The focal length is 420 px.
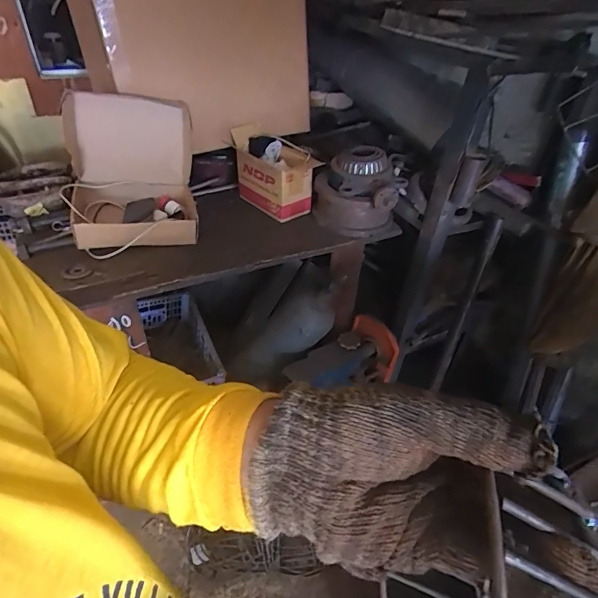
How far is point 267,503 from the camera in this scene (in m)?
0.207

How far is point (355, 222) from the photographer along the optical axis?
1104mm

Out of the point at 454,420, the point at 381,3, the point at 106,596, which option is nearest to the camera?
the point at 454,420

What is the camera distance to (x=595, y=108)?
973mm

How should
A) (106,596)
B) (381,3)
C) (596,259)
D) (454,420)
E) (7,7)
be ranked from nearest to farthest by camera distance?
(454,420)
(106,596)
(596,259)
(381,3)
(7,7)

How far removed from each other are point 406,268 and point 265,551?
993 mm

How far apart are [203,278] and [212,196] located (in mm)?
506

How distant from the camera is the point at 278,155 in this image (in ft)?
3.763

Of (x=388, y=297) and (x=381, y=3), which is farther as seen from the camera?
(x=388, y=297)

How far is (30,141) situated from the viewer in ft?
4.947

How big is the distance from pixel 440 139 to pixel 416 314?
0.550 meters

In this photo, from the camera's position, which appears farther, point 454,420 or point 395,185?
point 395,185

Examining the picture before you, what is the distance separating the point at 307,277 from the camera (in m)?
1.306

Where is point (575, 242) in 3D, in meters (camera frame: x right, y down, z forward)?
(0.668, -0.136, 1.015)

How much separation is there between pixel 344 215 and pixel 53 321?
3.000 ft

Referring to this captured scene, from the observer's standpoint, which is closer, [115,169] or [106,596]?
[106,596]

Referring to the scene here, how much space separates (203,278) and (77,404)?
66.0 cm

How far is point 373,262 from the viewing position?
1582mm

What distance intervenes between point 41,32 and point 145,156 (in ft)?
3.881

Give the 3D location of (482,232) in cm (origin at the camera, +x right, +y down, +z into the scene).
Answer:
(52.5, -19.0, 120.4)

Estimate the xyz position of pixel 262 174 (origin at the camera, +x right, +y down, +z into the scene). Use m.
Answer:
(-0.097, -0.330, 1.115)

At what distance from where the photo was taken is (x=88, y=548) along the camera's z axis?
208 millimetres

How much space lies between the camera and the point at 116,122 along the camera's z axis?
1062 mm
